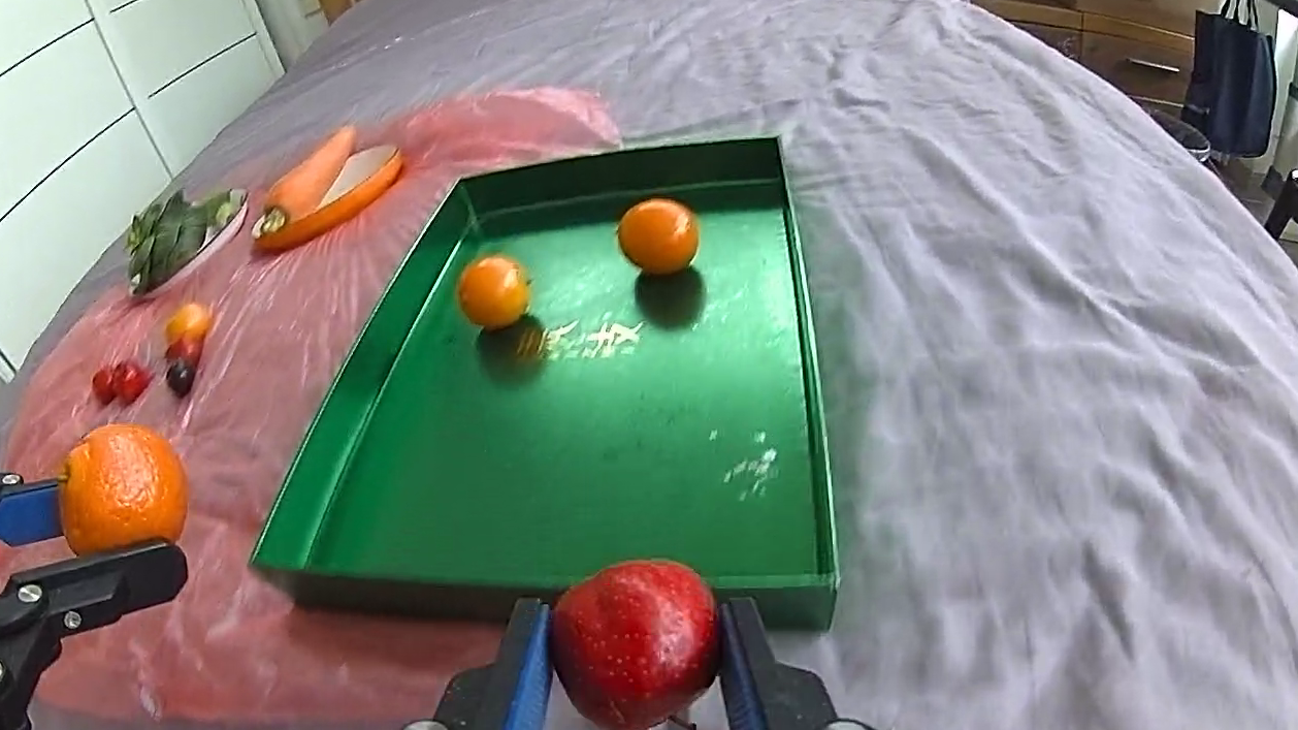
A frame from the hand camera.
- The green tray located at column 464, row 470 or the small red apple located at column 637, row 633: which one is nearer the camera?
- The small red apple
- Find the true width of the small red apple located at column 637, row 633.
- ~32 mm
